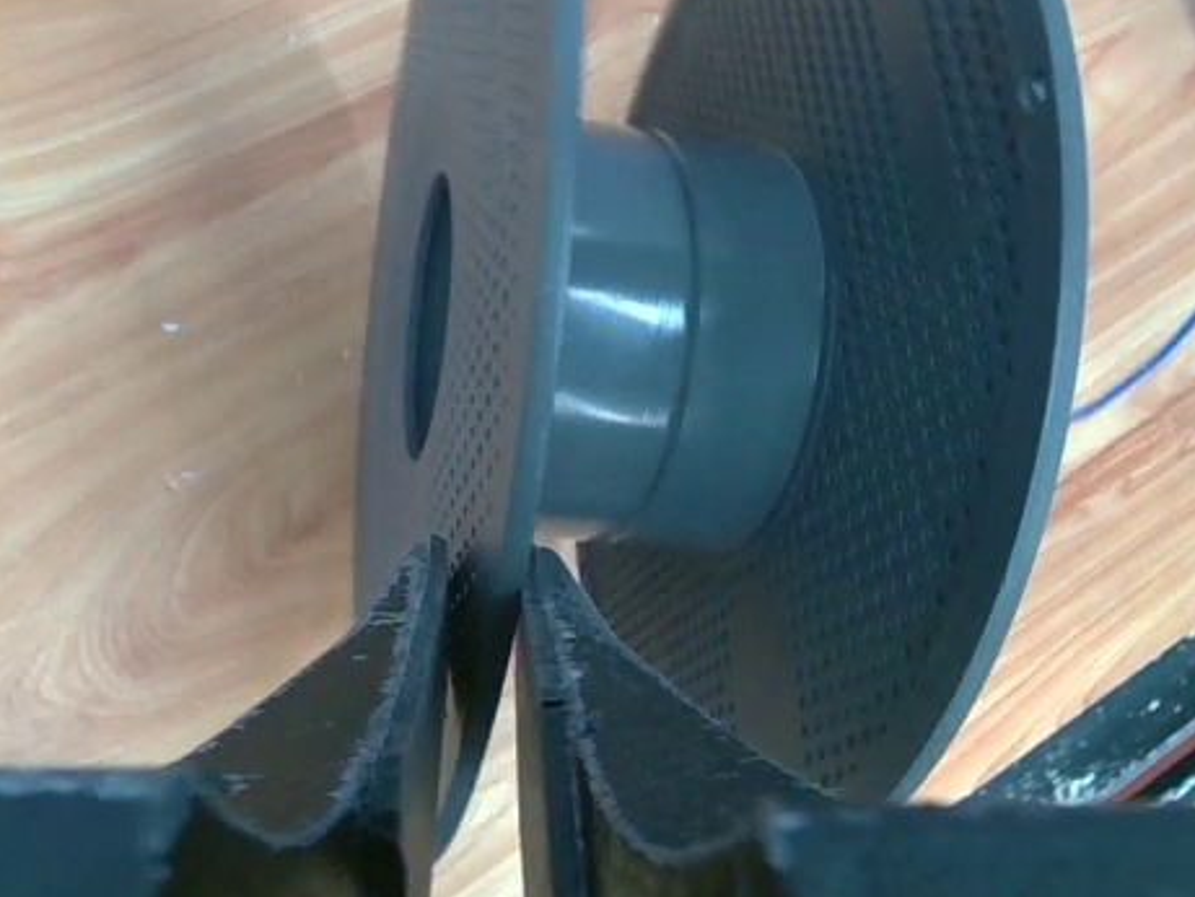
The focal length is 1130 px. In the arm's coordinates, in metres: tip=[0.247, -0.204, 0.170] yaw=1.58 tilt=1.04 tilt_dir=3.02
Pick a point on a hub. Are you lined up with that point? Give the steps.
Hub: pixel (683, 338)
Where the gripper would land, going straight down: (481, 569)
Gap right in the picture: about 0.034 m
Gap up in the picture: about 0.037 m
Picture right, in the arm's axes = (cos(yaw), sin(yaw)) = (cos(1.58), sin(1.58)) = (-0.009, 1.000)
Picture up, in the arm's axes = (-sin(yaw), cos(yaw)) = (-1.000, -0.009)
Move = gap right * picture right + gap up * picture up = 0.034 * (-0.009, 1.000) + 0.037 * (-1.000, -0.009) = (-0.037, 0.034) m
New position = tip + move = (0.247, -0.204) + (-0.037, 0.034) = (0.210, -0.170) m
Distance to move = sqrt((-0.037)^2 + 0.034^2) = 0.050 m
Lined up (within 0.02 m)? 0.050 >= 0.02, so no
